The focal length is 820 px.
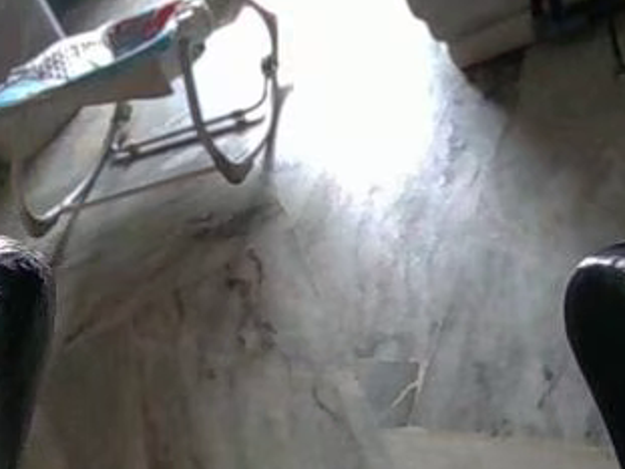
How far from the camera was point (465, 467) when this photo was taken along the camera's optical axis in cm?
89.4

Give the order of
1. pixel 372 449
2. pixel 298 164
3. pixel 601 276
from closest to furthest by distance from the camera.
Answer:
pixel 601 276
pixel 372 449
pixel 298 164

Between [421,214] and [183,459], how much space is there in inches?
19.51

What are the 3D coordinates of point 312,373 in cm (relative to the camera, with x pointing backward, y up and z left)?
(-107.5, -18.3, 0.1)

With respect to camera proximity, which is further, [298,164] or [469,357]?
[298,164]

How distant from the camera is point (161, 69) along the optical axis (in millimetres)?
1337

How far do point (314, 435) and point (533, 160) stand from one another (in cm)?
53.2

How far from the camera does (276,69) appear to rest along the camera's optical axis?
1.724 meters

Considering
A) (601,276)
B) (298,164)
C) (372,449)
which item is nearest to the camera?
(601,276)

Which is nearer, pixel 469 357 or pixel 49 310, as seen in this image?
pixel 49 310

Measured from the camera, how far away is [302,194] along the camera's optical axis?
1382 millimetres

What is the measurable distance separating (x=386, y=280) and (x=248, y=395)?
0.822 ft

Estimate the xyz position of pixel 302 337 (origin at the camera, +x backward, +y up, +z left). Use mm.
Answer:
(-1132, -143, 15)

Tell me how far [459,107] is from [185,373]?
64.1cm

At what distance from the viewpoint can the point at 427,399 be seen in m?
0.977

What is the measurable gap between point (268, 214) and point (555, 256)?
50.3cm

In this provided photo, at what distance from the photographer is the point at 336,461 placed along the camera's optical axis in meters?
0.959

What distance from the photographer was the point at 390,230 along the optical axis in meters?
1.230

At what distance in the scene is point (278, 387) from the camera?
107.9cm

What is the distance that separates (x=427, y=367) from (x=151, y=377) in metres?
0.419

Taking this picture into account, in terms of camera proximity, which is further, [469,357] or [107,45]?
[107,45]

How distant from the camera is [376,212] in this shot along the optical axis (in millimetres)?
1275

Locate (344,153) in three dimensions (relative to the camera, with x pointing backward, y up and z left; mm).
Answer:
(-1426, 139, -54)
